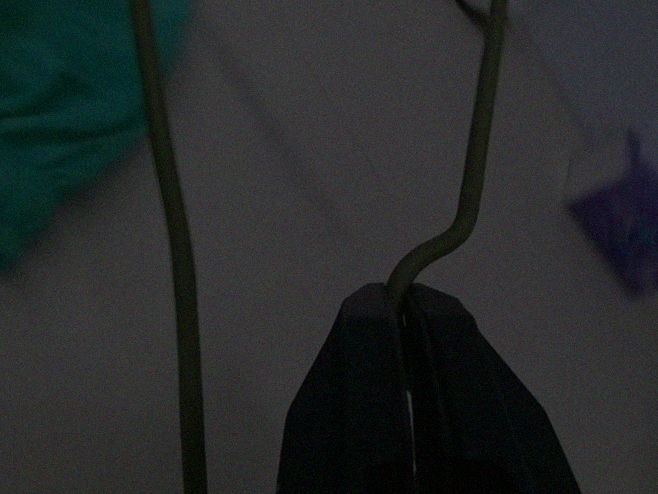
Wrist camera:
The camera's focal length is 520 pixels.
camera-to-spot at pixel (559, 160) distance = 53.1 cm
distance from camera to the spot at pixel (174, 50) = 22.7 cm
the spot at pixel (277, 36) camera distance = 29.2 cm
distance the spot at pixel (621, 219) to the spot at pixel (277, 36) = 35.3 cm
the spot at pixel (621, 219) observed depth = 46.1 cm
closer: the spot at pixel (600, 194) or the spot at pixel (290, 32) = The spot at pixel (290, 32)
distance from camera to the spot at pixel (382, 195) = 29.9 cm
